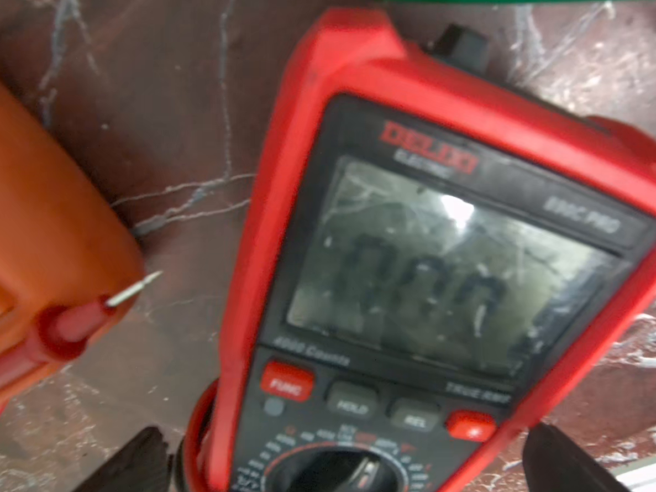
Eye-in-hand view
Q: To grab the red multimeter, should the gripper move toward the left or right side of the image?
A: right
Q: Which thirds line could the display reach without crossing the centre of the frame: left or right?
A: right
